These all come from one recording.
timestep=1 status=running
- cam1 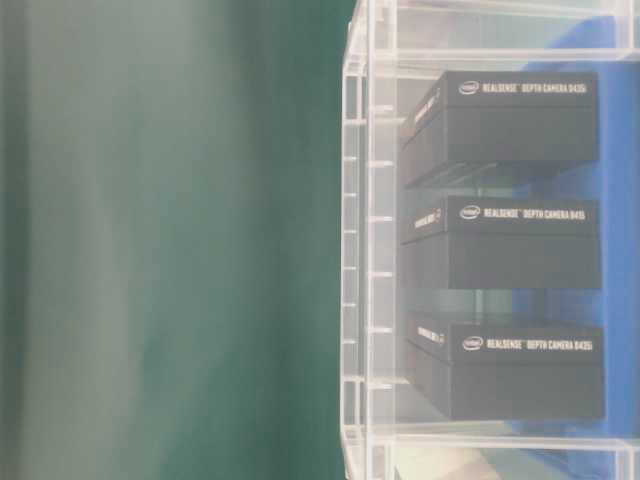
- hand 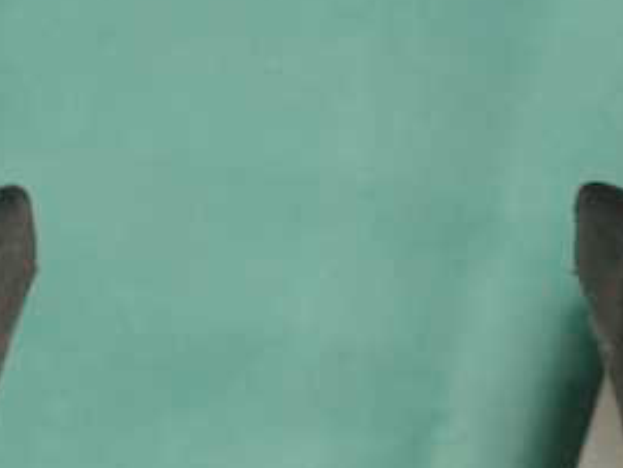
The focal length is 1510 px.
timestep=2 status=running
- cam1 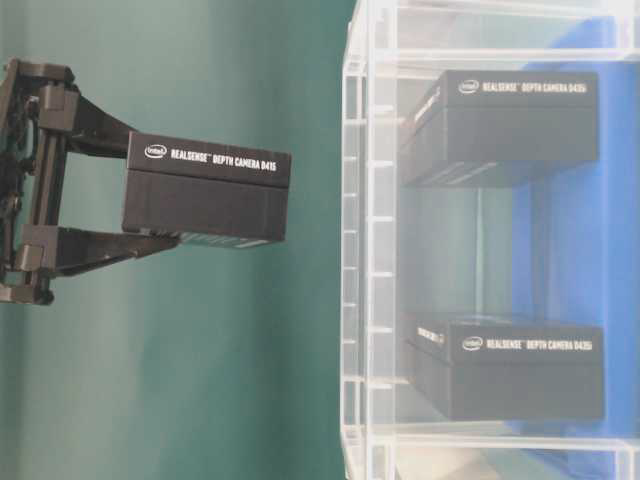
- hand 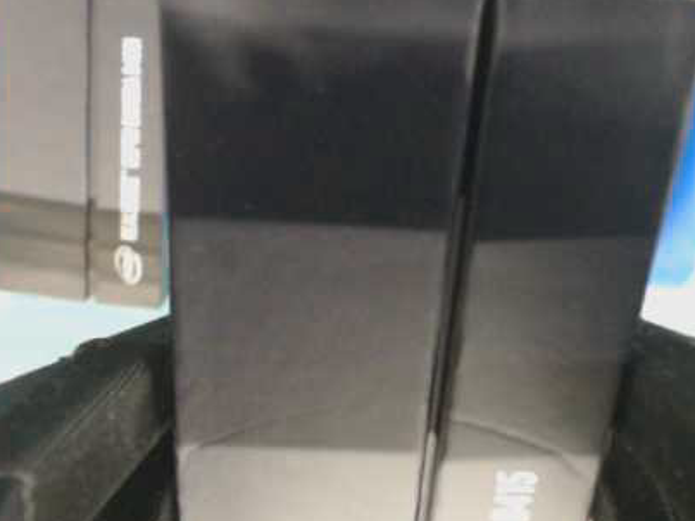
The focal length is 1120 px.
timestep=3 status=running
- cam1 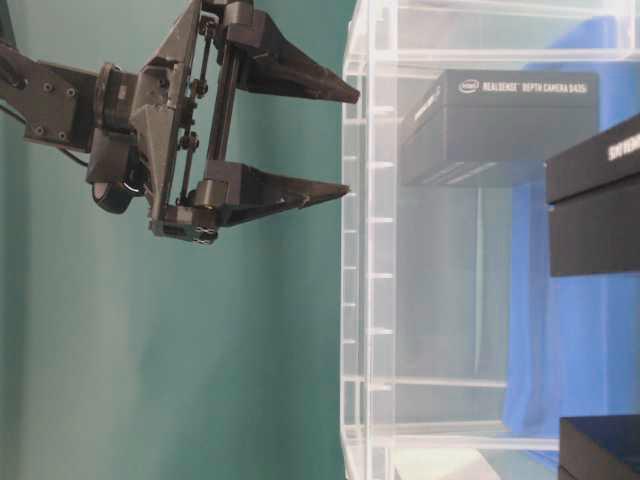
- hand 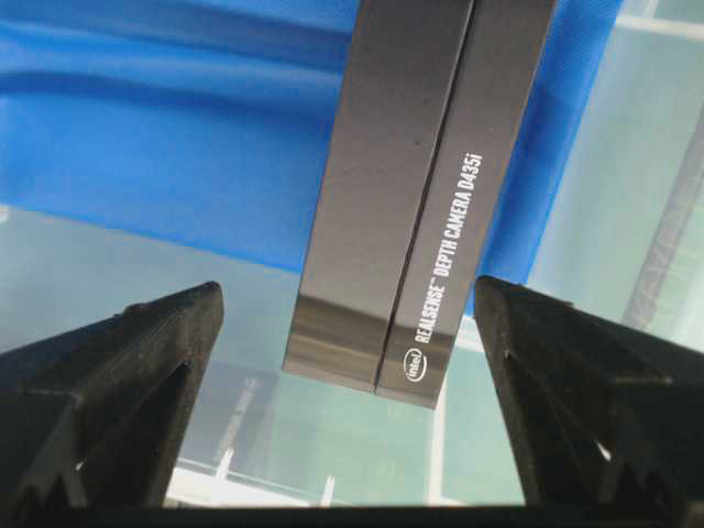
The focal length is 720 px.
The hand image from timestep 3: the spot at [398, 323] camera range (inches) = 9
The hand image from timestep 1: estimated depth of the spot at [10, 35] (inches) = 15
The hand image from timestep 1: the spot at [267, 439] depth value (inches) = 17
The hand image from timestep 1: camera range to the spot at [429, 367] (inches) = 17
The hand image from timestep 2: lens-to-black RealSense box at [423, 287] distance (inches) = 5
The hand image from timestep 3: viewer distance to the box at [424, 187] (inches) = 8
